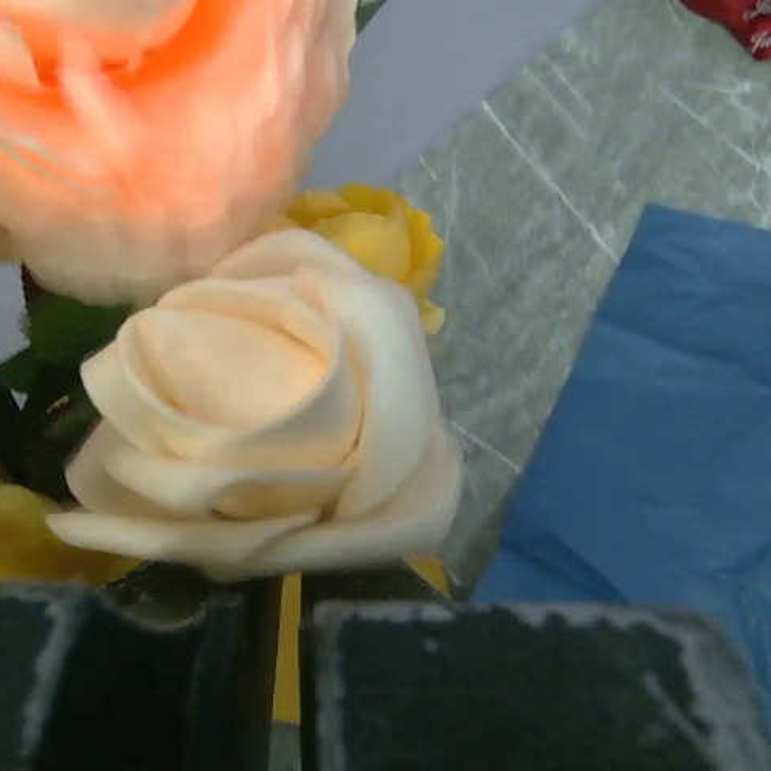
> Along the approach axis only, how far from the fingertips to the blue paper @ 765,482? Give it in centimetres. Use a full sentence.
In the gripper's forward direction, the gap from the tips to the blue paper @ 765,482 measures 12.7 centimetres.
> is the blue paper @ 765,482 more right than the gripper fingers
yes
